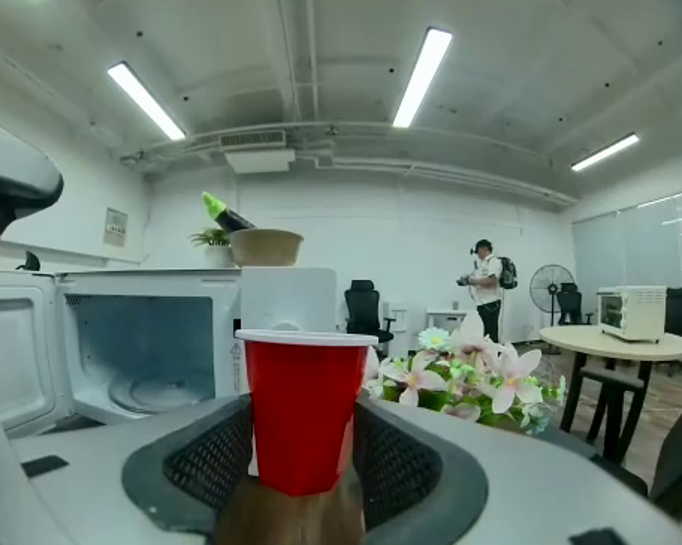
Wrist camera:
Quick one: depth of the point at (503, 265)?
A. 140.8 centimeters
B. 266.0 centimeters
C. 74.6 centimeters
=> B
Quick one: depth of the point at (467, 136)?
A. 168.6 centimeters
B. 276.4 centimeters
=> B
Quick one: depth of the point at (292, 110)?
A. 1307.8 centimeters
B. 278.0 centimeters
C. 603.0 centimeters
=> B
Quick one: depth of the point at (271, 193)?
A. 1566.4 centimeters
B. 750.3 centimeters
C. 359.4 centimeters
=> C
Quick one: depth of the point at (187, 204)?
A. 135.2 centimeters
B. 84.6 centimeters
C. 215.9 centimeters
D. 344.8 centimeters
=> D
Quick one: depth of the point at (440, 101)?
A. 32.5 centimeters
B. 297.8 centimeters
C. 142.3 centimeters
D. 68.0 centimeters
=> B
